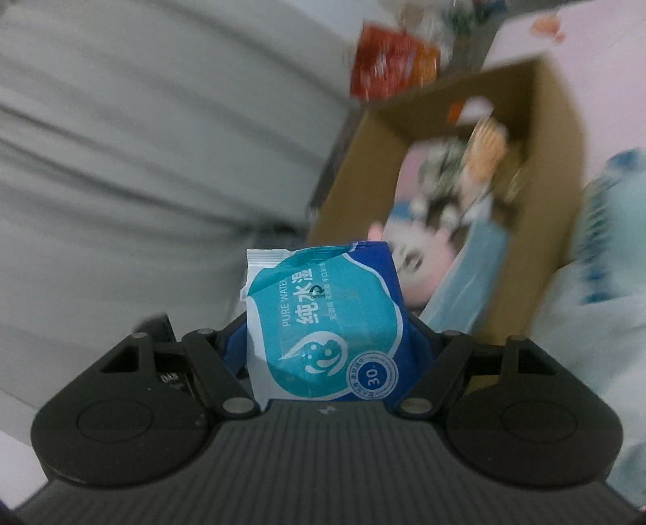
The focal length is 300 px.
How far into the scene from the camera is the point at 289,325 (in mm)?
111

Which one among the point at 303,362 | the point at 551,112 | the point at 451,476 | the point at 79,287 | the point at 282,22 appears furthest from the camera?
the point at 282,22

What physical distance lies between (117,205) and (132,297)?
0.426 meters

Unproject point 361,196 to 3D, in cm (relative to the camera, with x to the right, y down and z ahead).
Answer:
(5.0, -7.7, 43.2)

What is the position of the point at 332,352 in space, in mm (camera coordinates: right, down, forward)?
(2, 36, 103)

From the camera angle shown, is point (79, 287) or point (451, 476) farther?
point (79, 287)

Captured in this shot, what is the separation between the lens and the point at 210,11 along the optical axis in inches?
48.90

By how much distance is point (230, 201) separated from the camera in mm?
1382

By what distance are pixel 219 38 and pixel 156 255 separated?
49.60 inches

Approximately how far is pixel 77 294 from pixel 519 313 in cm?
154.3

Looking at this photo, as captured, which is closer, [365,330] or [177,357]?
[177,357]

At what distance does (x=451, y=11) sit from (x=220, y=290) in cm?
196.0

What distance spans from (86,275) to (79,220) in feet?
0.815

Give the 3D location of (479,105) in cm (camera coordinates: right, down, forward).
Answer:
(18.1, -17.1, 29.4)

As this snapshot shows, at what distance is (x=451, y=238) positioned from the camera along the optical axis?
29.2 cm

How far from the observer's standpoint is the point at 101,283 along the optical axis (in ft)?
3.569

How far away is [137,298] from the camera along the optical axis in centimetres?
119.7

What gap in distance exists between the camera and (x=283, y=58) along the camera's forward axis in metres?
1.456

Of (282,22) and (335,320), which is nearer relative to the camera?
(335,320)

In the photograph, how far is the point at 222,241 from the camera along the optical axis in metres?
1.448

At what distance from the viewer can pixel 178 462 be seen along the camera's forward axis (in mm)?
38

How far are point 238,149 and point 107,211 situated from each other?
706mm

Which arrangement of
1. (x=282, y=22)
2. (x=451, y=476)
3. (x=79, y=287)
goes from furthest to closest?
(x=282, y=22), (x=79, y=287), (x=451, y=476)
